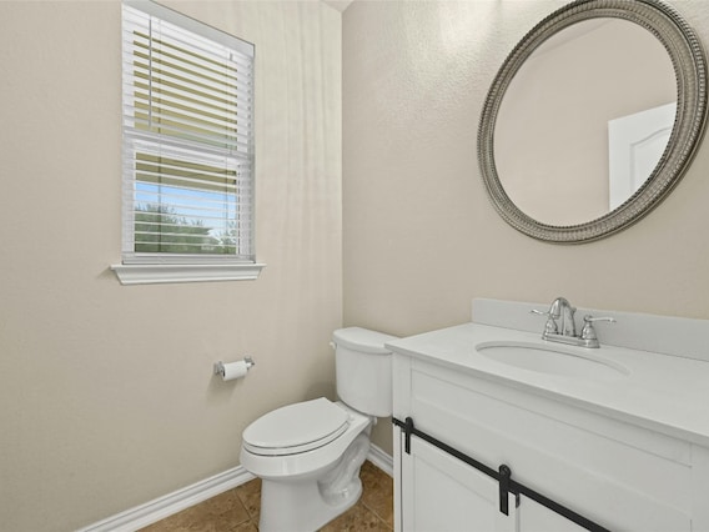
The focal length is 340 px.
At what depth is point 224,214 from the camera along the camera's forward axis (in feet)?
5.58

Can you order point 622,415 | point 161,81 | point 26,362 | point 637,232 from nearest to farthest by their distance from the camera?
1. point 622,415
2. point 637,232
3. point 26,362
4. point 161,81

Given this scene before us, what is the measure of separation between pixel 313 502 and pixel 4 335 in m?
1.29

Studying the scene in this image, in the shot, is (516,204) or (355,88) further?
(355,88)

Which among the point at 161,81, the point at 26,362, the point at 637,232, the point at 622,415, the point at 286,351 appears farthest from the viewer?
the point at 286,351

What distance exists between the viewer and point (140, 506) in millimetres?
1449

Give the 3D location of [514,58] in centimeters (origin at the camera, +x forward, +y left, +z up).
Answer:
(122, -57, 74)

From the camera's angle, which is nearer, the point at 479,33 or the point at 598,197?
the point at 598,197

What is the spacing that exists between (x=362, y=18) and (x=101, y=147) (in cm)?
149

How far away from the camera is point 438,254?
151 centimetres

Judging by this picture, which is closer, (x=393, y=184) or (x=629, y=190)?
(x=629, y=190)

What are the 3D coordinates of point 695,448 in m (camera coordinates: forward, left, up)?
(0.54, -0.54, -0.29)

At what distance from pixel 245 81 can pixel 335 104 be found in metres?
0.52

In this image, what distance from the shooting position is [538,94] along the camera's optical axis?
1.18 metres

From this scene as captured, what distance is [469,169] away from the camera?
1.39 m

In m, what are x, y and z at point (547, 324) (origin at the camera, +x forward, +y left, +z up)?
(1.09, -0.61, -0.18)

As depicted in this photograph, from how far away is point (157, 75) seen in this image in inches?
59.8

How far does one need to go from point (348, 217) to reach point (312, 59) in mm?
903

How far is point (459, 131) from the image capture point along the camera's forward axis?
1.42 metres

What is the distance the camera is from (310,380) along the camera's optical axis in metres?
1.93

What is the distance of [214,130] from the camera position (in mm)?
1655

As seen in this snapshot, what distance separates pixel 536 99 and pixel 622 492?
1.15m

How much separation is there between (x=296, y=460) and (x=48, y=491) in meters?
0.93
